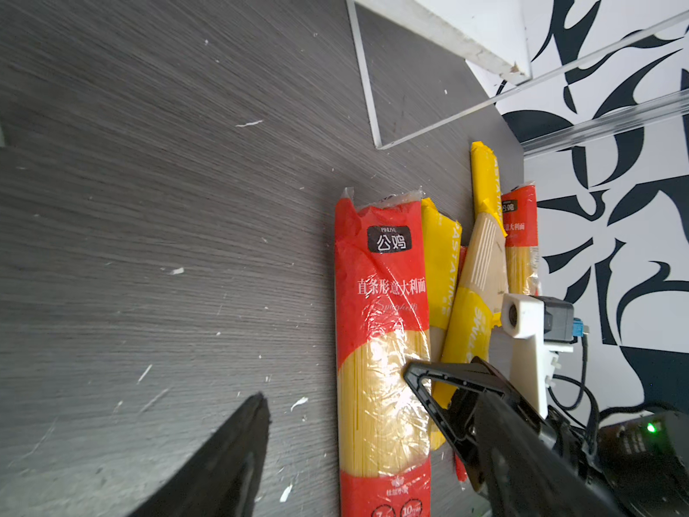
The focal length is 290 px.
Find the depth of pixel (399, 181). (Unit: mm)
354 millimeters.
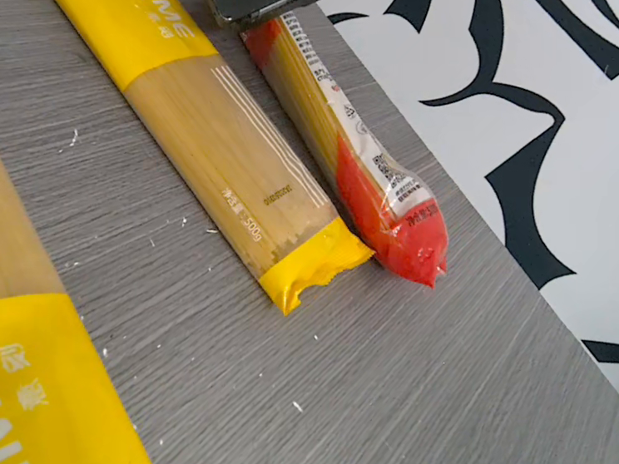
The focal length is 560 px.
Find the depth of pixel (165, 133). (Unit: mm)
312 millimeters.
